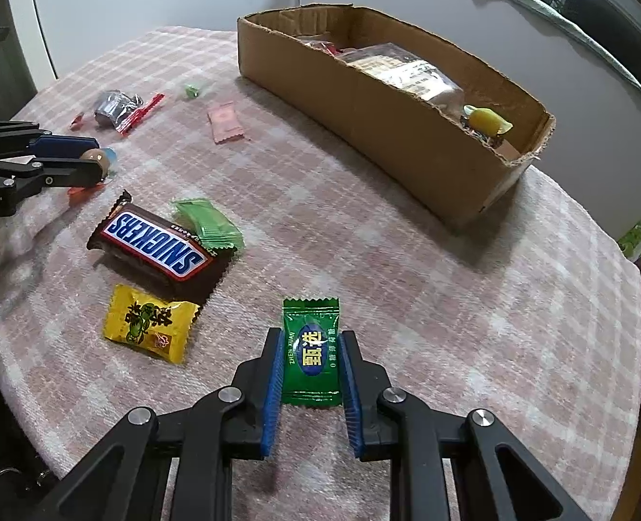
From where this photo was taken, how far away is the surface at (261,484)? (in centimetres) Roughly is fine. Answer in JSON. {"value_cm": 9}
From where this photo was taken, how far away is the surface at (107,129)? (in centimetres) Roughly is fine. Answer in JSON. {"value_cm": 19}
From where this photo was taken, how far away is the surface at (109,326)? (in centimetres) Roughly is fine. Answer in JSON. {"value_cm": 11}
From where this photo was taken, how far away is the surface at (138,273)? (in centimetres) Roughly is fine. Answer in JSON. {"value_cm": 13}
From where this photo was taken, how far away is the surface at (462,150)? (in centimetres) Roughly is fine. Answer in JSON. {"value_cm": 13}
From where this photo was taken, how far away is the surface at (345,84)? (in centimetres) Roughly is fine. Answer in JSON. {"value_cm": 16}
